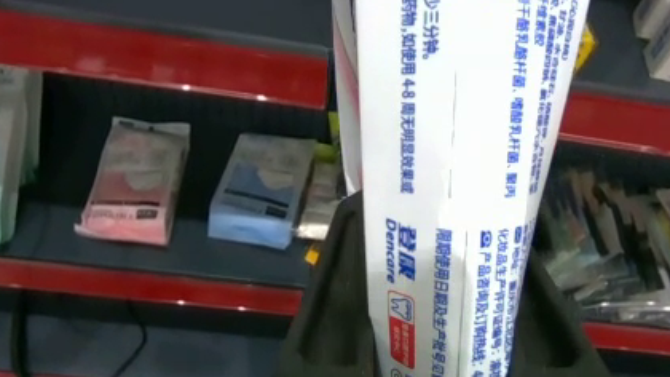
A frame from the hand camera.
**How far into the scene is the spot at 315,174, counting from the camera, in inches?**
33.0 inches

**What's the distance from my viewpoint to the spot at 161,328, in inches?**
42.9 inches

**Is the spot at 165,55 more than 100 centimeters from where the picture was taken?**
no

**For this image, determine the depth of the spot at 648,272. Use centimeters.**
76.0 centimeters

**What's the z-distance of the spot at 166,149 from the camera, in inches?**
33.0 inches

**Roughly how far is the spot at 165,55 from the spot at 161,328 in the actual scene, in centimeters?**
80.1 centimeters

